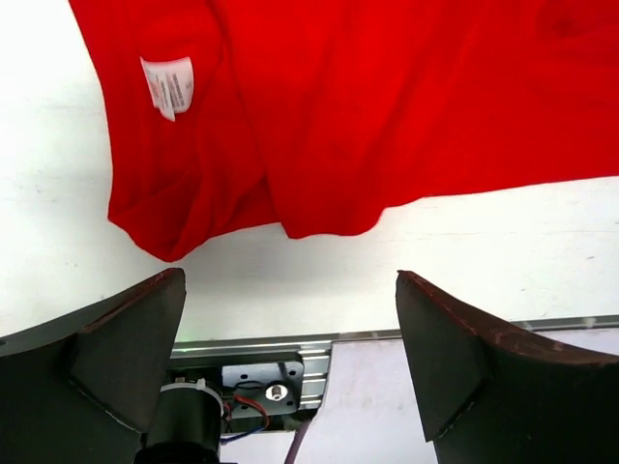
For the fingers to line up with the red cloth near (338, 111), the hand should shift 0.026m to the right.
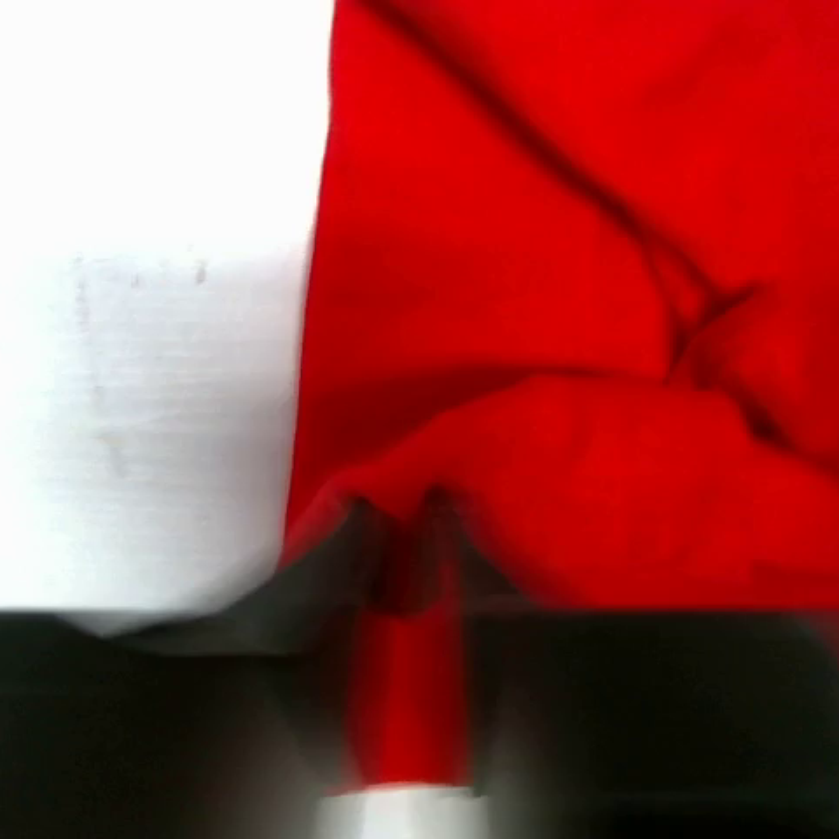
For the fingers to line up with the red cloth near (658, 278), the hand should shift 0.075m to the right.
